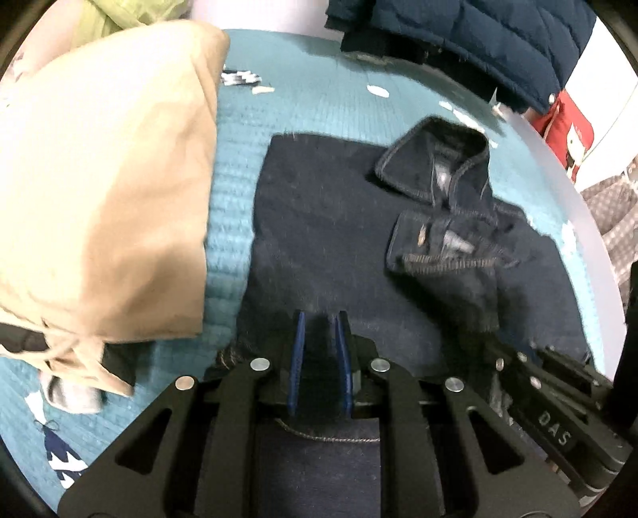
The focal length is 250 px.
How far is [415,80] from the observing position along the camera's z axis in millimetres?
490

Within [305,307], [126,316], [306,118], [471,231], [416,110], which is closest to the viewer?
[126,316]

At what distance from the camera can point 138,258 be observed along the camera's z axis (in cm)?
9.1

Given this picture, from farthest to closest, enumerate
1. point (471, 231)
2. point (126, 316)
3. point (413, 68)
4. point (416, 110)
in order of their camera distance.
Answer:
point (413, 68)
point (416, 110)
point (471, 231)
point (126, 316)

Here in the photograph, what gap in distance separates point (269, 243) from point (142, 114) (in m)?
0.118

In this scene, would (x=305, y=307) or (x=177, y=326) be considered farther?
(x=305, y=307)

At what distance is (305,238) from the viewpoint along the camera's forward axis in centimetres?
17.2

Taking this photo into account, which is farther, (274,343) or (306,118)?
(306,118)

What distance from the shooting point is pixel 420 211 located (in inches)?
8.25

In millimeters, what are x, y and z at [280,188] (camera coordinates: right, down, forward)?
(-32, -56, 192)

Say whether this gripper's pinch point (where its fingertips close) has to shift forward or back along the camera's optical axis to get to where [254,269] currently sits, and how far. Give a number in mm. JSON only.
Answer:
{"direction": "forward", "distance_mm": 27}

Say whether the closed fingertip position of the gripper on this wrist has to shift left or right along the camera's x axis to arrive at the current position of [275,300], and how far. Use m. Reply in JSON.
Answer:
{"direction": "left", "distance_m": 0.027}

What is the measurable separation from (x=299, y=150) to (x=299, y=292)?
0.137 metres

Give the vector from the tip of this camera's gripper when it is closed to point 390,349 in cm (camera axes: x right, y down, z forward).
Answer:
(4.7, 2.5, 1.7)

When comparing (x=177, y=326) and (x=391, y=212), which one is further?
(x=391, y=212)

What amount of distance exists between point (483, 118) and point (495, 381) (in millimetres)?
682

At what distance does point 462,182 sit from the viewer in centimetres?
25.6

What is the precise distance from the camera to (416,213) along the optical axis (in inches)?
8.14

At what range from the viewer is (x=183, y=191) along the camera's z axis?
0.403 feet

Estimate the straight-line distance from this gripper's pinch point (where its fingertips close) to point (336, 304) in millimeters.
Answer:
26

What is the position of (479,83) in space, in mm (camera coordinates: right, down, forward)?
(435, -474, 424)

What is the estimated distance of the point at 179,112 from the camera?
10.8 centimetres

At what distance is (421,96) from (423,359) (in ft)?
1.780

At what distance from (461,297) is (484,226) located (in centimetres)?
9.1

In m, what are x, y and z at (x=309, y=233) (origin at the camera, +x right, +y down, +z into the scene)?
(-0.008, -0.017, 0.175)

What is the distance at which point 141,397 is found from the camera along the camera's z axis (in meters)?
0.114

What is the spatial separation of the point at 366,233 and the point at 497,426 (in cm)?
15.9
